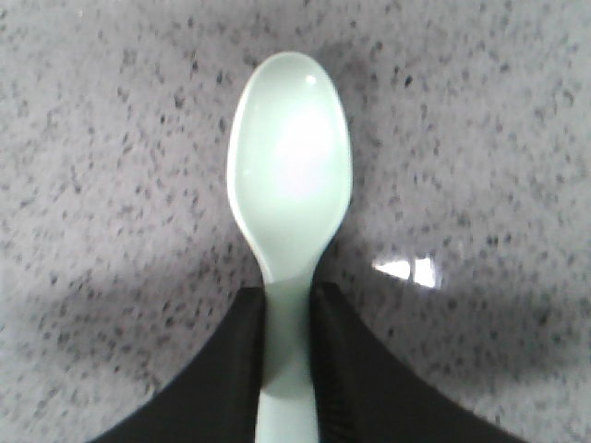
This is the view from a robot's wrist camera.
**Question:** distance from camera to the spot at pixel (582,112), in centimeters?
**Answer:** Its depth is about 12.4 centimeters.

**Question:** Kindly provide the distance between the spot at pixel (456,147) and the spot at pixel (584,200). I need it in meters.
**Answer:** The distance is about 0.037 meters.

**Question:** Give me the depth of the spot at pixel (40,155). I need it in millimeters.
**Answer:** The camera is 132 millimeters from the spot at pixel (40,155).

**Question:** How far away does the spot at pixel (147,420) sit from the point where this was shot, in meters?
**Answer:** 0.063 meters, roughly.

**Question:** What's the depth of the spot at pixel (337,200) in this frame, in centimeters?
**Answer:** 11.9 centimeters.

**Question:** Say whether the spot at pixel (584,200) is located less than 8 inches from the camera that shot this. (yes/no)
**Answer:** yes

